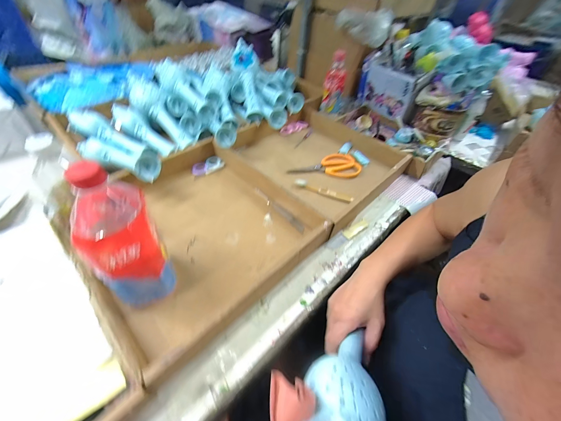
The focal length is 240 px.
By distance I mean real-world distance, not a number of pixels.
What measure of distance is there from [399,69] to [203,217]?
68.9 centimetres

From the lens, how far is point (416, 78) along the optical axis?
2.177 feet

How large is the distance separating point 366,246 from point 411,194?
21.8 cm

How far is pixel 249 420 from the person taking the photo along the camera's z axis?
0.407 meters

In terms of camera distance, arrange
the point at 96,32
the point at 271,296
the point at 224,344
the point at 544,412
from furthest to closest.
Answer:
the point at 96,32 > the point at 271,296 > the point at 224,344 > the point at 544,412

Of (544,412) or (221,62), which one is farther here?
(221,62)

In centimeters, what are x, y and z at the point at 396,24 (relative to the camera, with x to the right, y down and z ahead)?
(35.2, -56.5, 73.8)

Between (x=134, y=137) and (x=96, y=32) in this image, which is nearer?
(x=134, y=137)

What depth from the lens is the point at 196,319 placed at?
1.168ft

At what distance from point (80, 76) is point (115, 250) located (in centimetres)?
80.4

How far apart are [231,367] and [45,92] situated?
0.920m

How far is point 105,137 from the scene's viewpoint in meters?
0.564

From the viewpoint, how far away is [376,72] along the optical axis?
0.742 metres

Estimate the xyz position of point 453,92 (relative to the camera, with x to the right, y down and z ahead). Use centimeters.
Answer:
(48.3, -33.1, 67.9)

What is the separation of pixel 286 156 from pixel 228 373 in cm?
49.5

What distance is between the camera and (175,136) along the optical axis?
0.606 m

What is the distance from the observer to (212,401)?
29.7 centimetres

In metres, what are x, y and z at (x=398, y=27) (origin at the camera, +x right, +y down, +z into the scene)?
(0.368, -0.571, 0.757)

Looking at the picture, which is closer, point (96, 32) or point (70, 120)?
point (70, 120)

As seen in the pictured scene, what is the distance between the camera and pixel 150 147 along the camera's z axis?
57.9 cm

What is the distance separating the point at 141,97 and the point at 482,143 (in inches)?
40.63

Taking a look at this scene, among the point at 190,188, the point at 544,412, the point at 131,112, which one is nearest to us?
the point at 544,412

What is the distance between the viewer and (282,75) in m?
0.806
